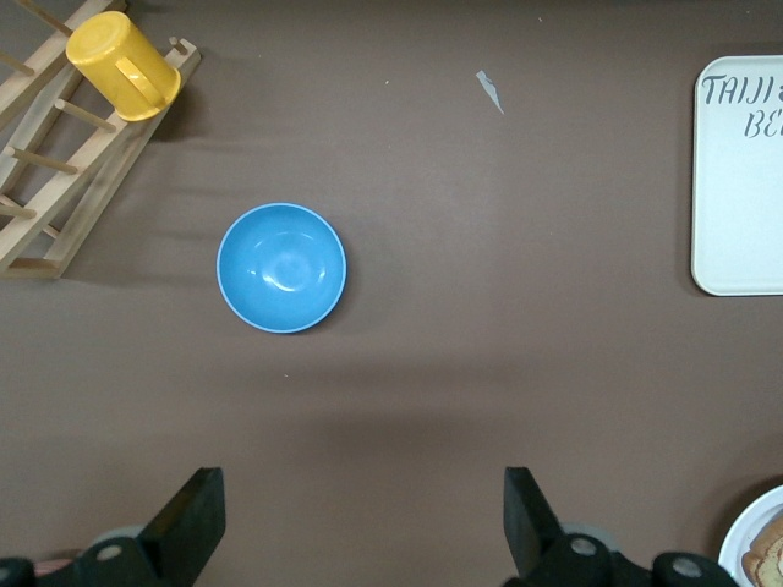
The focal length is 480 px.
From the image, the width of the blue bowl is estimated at 13cm.
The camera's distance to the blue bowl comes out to 53cm.
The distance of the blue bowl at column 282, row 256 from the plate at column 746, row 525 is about 62cm.
